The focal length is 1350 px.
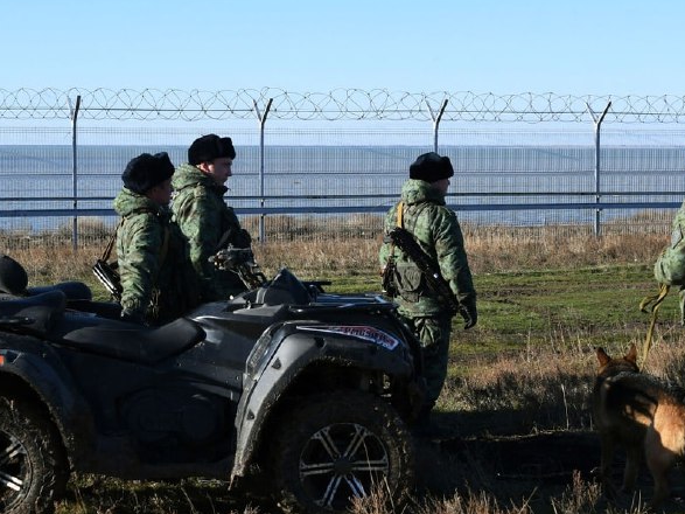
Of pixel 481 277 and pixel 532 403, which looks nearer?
pixel 532 403

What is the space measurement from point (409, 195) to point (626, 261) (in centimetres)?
1117

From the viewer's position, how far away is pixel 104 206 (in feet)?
101

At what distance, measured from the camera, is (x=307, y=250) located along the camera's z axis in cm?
1942

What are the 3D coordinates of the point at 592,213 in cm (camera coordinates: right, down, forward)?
(430, -75, 2327)

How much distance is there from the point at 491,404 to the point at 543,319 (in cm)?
466

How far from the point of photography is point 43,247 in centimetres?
1974

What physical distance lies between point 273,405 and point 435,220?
2.89 meters

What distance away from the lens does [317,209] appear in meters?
19.3

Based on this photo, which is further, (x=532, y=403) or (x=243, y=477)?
(x=532, y=403)

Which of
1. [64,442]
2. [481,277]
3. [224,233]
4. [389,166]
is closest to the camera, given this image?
[64,442]

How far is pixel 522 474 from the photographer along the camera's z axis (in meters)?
7.53

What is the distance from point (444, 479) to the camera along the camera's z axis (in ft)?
23.3

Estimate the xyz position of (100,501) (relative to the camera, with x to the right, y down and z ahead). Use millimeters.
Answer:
(-1216, 1230, 6812)

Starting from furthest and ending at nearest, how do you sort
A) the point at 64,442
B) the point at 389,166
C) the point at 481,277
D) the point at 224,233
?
the point at 389,166 > the point at 481,277 > the point at 224,233 > the point at 64,442

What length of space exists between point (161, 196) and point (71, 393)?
155cm

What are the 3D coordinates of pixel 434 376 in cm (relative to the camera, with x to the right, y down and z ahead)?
(59, 77, 866)

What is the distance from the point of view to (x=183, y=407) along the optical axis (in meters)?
6.21

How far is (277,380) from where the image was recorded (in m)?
6.08

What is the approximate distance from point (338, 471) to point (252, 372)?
0.61m

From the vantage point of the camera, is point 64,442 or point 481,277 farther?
point 481,277

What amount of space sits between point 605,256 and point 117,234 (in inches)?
525

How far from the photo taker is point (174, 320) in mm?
6697
